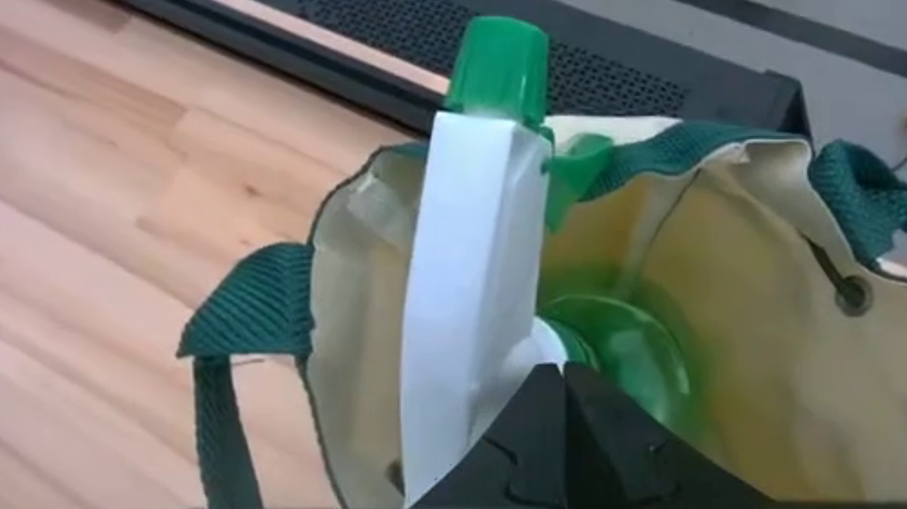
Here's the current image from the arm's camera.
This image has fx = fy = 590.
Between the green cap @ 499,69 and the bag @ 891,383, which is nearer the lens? the green cap
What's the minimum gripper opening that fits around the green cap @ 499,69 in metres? 0.018 meters
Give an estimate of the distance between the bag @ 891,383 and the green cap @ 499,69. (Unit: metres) 0.130 meters
